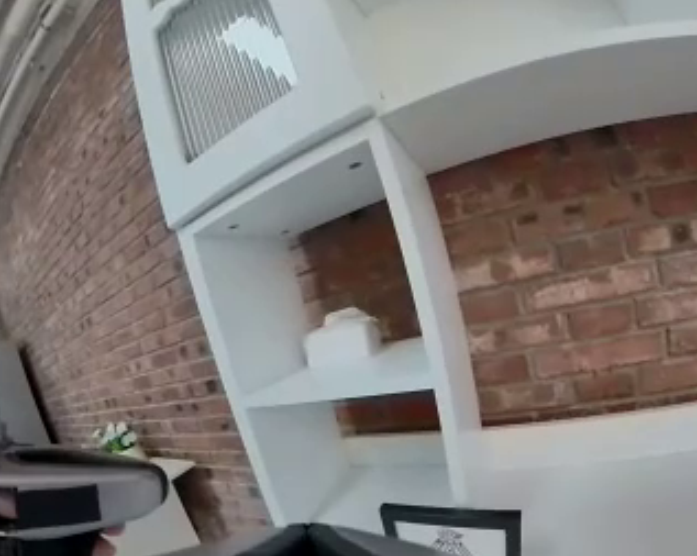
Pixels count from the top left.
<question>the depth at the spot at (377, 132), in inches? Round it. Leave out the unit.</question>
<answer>12</answer>
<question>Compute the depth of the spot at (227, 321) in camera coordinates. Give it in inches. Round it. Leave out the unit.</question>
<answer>17</answer>
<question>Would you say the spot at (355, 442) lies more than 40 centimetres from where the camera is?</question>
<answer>Yes</answer>
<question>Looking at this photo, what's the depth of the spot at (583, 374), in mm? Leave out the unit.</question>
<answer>519</answer>
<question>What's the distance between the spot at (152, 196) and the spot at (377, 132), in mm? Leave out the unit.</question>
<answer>855</answer>
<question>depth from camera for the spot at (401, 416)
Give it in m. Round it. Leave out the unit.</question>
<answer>0.65</answer>
